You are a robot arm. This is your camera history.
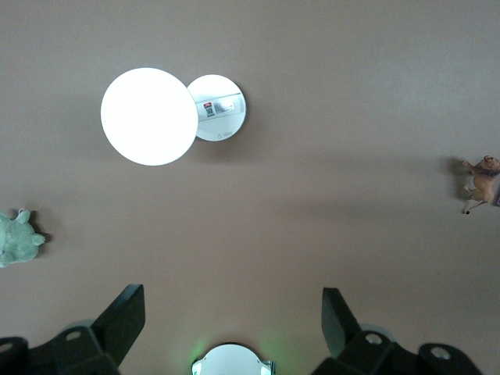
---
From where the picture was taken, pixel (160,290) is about 27.0 in away.
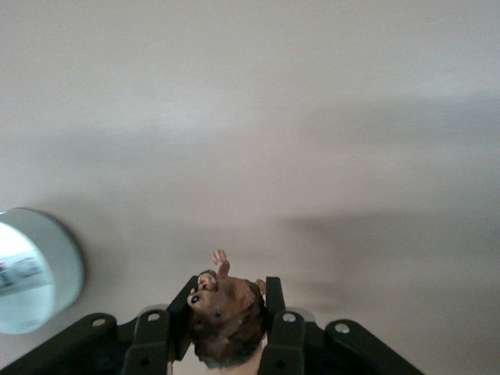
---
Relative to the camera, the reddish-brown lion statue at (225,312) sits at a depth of 4.7 in.
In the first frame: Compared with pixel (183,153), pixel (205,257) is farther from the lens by 10.9 in.
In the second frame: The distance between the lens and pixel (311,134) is 9.2 in.
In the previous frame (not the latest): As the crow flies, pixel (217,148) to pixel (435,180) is 17.4 in.
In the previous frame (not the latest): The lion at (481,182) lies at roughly 22.1 in from the camera.
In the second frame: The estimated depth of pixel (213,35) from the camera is 9.0 in.
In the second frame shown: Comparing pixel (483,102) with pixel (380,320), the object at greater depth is pixel (380,320).
